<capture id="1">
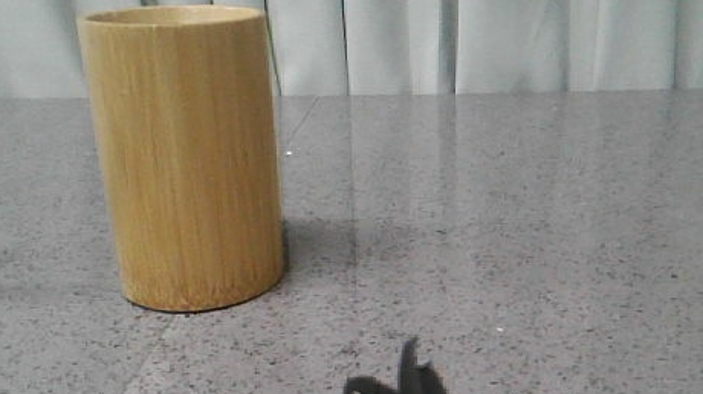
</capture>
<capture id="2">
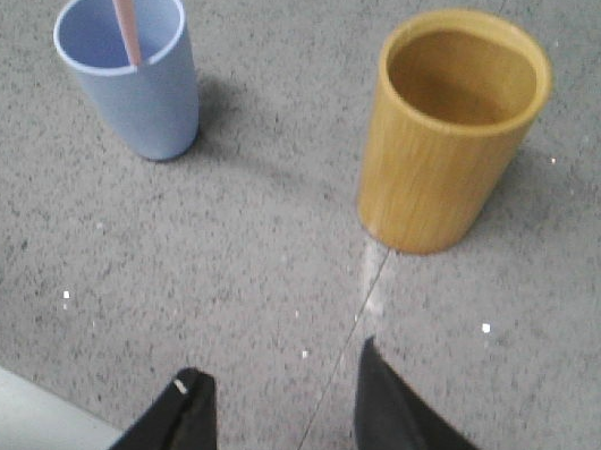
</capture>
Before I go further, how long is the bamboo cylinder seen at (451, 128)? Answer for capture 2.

I make the bamboo cylinder seen at (451, 128) about 14.4 cm.

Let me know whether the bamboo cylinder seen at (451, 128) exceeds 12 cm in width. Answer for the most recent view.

no

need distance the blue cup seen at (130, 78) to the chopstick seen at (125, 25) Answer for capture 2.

Looks like 6.3 cm.

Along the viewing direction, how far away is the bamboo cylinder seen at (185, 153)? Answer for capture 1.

The depth is 32.2 cm.

